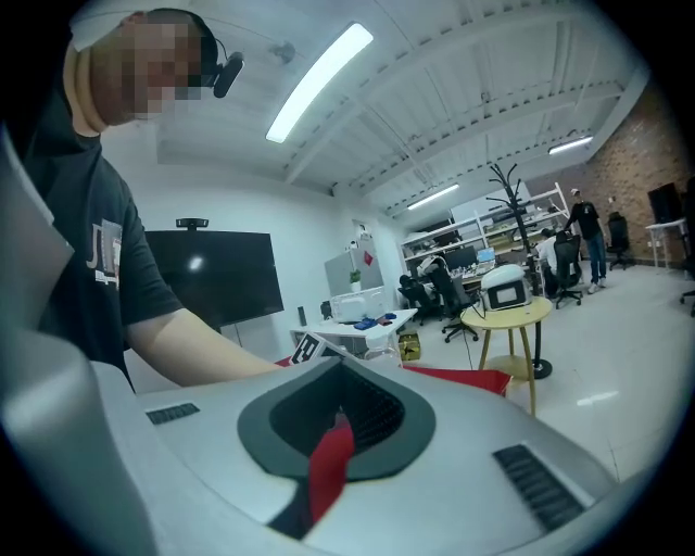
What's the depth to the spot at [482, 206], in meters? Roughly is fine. 3.3
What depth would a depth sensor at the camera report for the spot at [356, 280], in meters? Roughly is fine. 1.5
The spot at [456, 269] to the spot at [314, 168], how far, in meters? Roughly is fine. 3.1
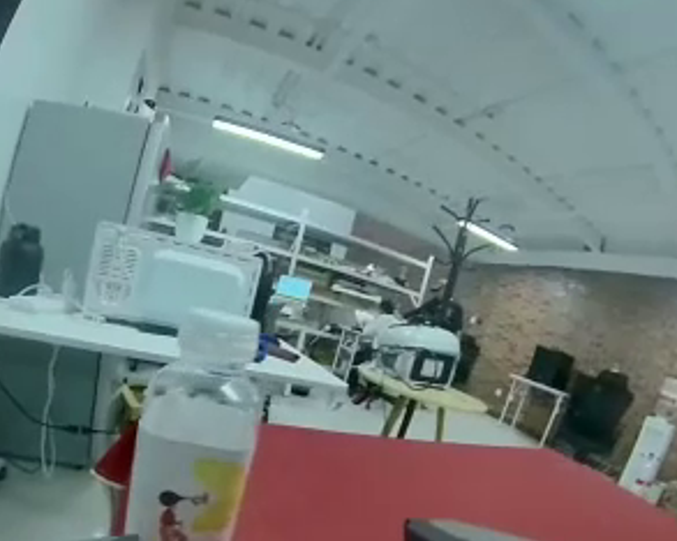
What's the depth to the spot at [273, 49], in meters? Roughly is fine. 2.6
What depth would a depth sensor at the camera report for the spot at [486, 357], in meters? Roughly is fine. 5.5
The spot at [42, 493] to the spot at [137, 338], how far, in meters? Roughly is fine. 0.9
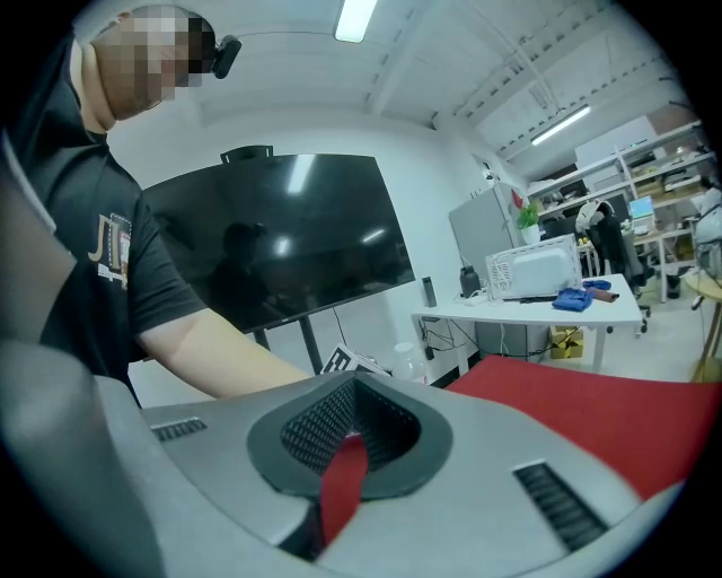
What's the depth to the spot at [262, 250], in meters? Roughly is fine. 0.6
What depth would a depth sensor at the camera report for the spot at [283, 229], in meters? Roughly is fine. 0.6
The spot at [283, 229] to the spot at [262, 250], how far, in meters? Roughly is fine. 0.1
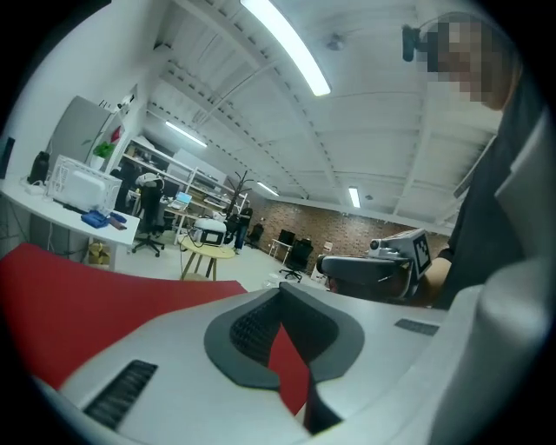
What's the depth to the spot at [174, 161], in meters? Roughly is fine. 2.7
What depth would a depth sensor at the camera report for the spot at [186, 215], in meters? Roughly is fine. 2.6
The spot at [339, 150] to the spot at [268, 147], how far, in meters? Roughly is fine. 1.7
